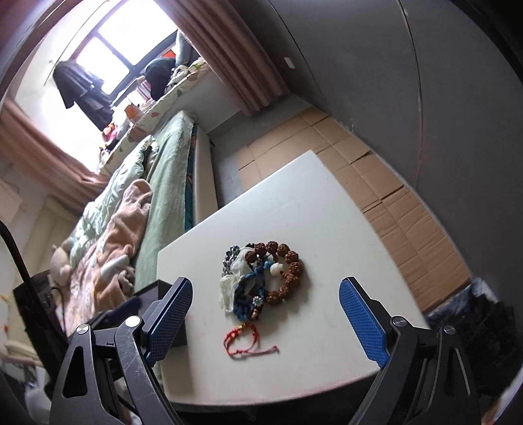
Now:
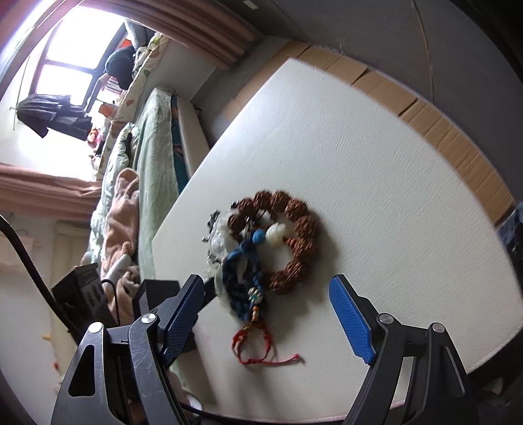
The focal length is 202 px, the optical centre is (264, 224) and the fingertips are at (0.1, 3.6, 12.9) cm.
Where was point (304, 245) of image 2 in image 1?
[292, 278]
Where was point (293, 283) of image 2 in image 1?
[280, 299]
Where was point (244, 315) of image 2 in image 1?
[243, 315]
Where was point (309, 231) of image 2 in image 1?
[297, 270]
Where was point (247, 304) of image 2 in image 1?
[246, 308]
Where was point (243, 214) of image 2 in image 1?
[257, 252]
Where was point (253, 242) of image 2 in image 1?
[263, 269]
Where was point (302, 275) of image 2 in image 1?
[287, 295]
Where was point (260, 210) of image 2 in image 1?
[267, 252]
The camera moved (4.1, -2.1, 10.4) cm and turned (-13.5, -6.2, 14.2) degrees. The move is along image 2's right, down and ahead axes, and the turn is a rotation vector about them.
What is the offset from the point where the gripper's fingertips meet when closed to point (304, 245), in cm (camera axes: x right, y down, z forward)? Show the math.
In image 1: (292, 278)
Lens distortion: small
With the camera's turn undone = (292, 278) rotated by (13.5, 6.2, -14.2) degrees = (320, 219)
Shift in y = 219 - 245 = -26 px
Pixels from centre = 219 - 224 = -5 px
Depth = (focal length * move down - pixels from centre * move ahead) / shift = (202 * (-2.1) - (-5) * 10.4) / (-26) = (-424.2 - (-52)) / (-26) = -372.2 / (-26) = 14.3 cm
Right of the camera = (x - centre x) * depth / focal length = (304 - 264) * 14.3 / 202 = 2.8 cm
Down from the camera = (y - centre y) * depth / focal length = (245 - 224) * 14.3 / 202 = 1.5 cm
Offset = (right, down, depth) - fingertips = (2.8, 1.5, 14.3) - (0.1, 3.6, 12.9) = (2.7, -2.1, 1.4) cm
Between the fingers? no
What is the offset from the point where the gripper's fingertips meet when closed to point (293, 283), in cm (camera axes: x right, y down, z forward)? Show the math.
In image 1: (280, 299)
Lens distortion: small
With the camera's turn undone = (280, 299) rotated by (13.5, 6.2, -14.2) degrees = (312, 241)
Shift in y = 241 - 283 = -42 px
Pixels from centre = 241 - 224 = 17 px
Depth = (focal length * move down - pixels from centre * move ahead) / shift = (202 * (-2.1) - 17 * 10.4) / (-42) = (-424.2 - 176.8) / (-42) = -601 / (-42) = 14.3 cm
Right of the camera = (x - centre x) * depth / focal length = (293 - 264) * 14.3 / 202 = 2.1 cm
Down from the camera = (y - centre y) * depth / focal length = (283 - 224) * 14.3 / 202 = 4.2 cm
Offset = (right, down, depth) - fingertips = (2.1, 4.2, 14.3) - (0.1, 3.6, 12.9) = (2.0, 0.6, 1.4) cm
Between the fingers? maybe
